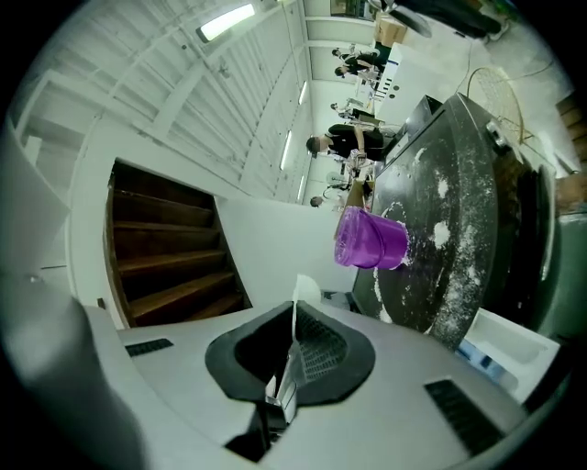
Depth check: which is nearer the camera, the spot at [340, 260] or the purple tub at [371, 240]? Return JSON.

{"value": "purple tub at [371, 240]"}

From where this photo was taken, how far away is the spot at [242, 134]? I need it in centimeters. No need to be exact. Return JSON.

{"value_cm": 205}

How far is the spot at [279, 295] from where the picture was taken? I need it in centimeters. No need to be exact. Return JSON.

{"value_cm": 162}

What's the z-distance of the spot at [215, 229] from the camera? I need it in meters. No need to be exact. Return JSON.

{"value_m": 1.57}

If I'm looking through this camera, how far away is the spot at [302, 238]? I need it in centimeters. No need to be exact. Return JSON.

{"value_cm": 168}

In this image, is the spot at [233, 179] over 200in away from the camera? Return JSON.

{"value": false}

